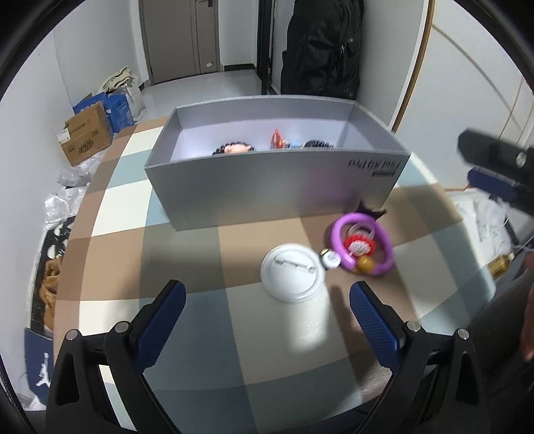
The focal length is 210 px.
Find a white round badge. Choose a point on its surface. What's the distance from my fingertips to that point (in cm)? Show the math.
Where the fingertips would meet: pixel (266, 281), depth: about 13.1 cm
White round badge: pixel (292, 273), depth: about 13.2 cm
Ahead = object depth - fingertip depth = 13.2 - 13.1 = 0.1 cm
Right of the fingertips: about 1.8 cm
Down from the fingertips: about -0.5 cm
Distance = sqrt(ahead^2 + right^2 + down^2) = sqrt(0.1^2 + 1.8^2 + (-0.5)^2) = 1.9 cm
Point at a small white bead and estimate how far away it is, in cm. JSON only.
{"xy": [331, 259], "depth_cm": 12.9}
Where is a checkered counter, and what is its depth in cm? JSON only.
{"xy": [187, 260], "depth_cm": 13.6}
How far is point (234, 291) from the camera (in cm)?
12.6
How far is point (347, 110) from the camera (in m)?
0.180
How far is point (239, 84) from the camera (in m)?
1.514
